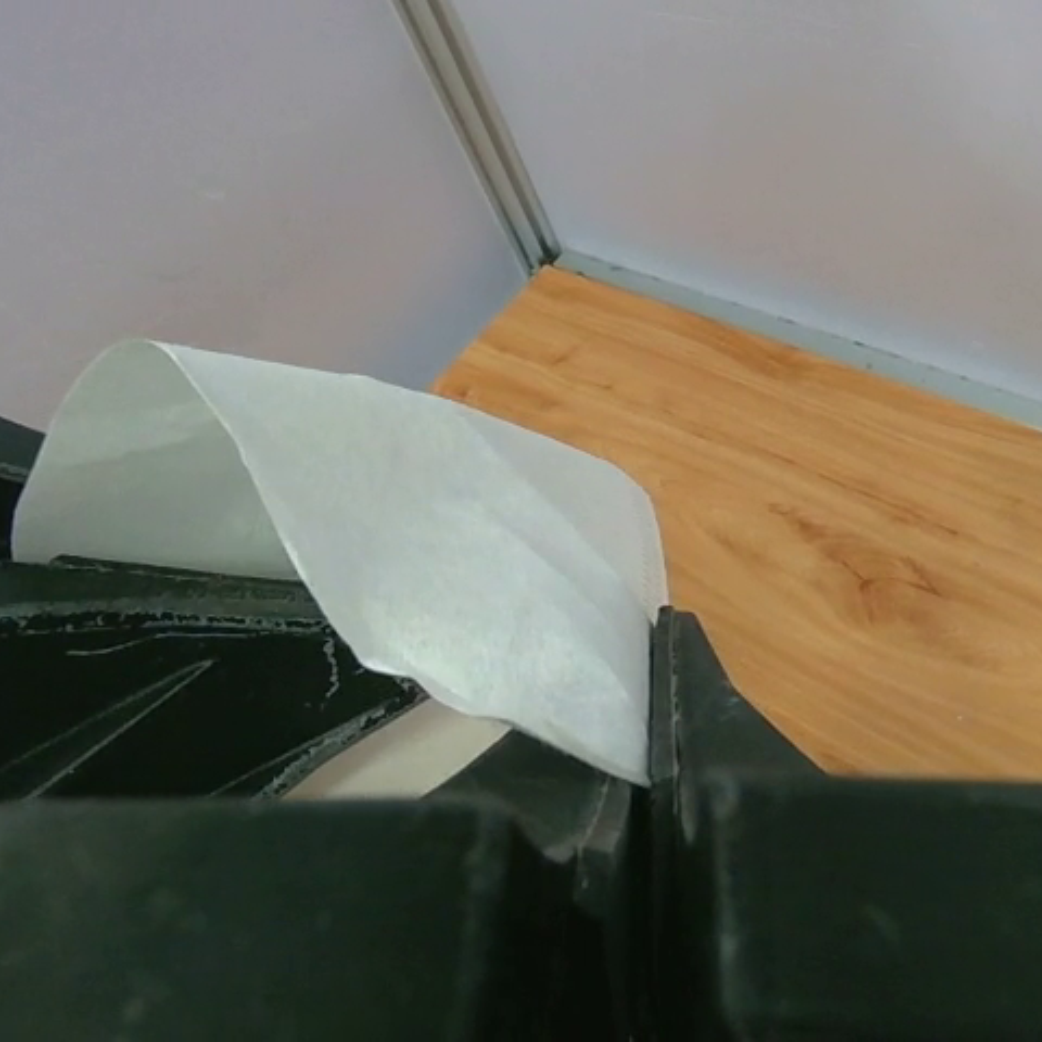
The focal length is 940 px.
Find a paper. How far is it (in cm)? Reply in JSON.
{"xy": [465, 537], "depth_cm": 10.8}
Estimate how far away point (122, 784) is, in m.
0.133
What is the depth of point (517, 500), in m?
0.117
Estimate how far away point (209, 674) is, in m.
0.129
